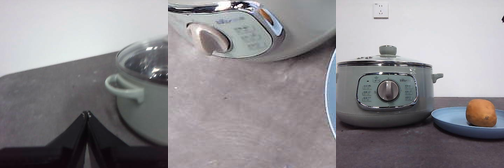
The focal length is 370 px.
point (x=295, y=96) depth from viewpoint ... 36.3 centimeters.
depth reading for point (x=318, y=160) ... 32.5 centimeters.
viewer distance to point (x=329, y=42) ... 36.8 centimeters.
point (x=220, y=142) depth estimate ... 38.4 centimeters.
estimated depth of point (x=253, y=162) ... 35.6 centimeters.
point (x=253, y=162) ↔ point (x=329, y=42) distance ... 14.2 centimeters.
